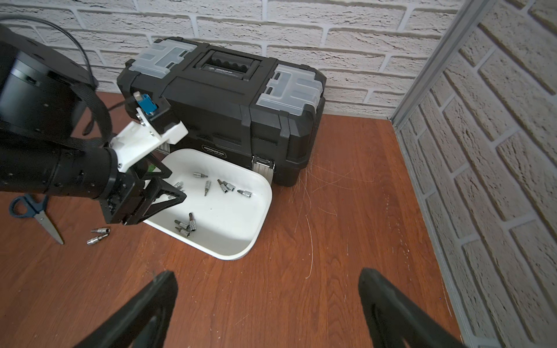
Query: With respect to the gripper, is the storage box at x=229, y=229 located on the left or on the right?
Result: Left, that's it.
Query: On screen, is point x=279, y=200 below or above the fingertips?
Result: In the picture, point x=279, y=200 is above the fingertips.
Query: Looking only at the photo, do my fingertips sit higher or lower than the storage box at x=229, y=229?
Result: The fingertips are lower in the photo.
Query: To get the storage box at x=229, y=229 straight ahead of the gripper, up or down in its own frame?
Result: The gripper should go down.
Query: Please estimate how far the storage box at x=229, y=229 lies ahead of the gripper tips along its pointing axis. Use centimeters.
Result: 24.1 centimeters.
